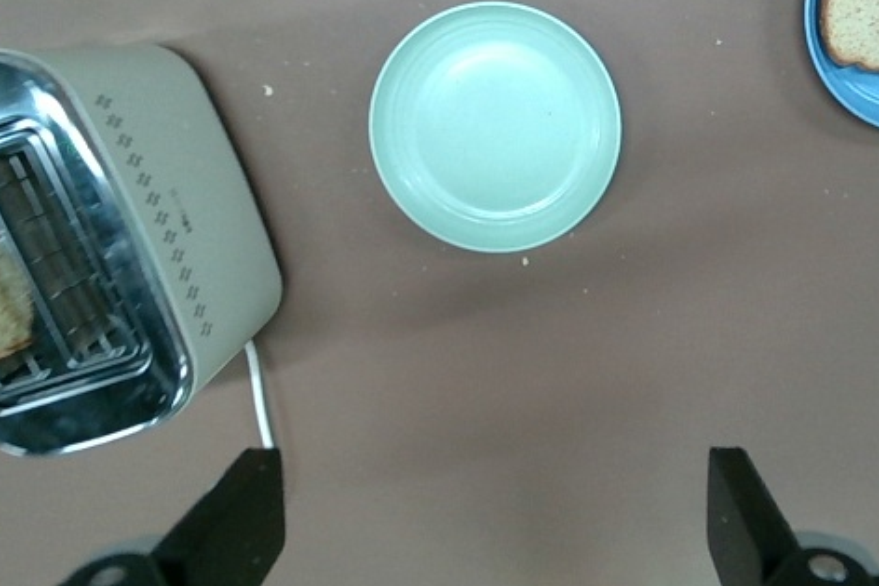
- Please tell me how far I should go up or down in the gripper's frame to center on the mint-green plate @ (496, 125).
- up: 7.7 cm
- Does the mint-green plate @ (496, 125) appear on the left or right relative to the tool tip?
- left
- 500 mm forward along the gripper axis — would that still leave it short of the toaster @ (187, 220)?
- no
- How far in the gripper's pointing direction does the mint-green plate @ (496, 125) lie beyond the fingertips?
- ~42.8 cm
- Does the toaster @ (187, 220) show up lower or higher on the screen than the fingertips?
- higher
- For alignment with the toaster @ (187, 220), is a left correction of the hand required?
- yes
